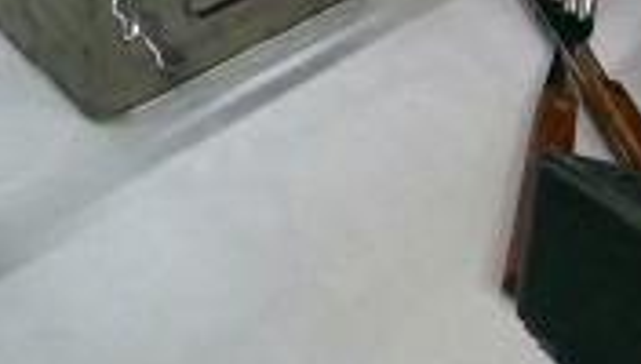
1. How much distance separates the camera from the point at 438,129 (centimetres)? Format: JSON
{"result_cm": 29.8}
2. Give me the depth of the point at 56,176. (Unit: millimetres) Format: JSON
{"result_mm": 243}
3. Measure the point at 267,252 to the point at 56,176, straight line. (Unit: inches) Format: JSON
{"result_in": 2.8}
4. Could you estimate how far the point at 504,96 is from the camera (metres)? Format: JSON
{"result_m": 0.319}
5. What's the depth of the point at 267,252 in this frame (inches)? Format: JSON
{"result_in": 9.6}
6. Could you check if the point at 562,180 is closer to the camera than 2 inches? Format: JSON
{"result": false}
